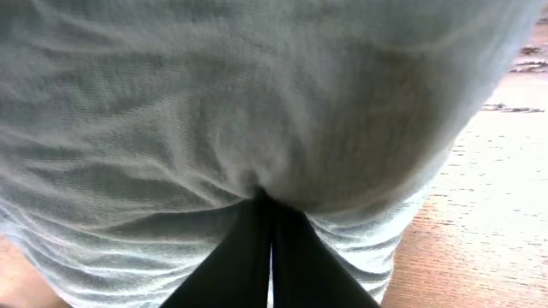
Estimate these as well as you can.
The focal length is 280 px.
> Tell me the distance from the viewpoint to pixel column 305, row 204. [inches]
Around 3.8 in.
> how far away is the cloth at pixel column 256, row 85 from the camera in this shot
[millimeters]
Around 86 mm.
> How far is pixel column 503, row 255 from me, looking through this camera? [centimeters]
Around 10.1 cm.
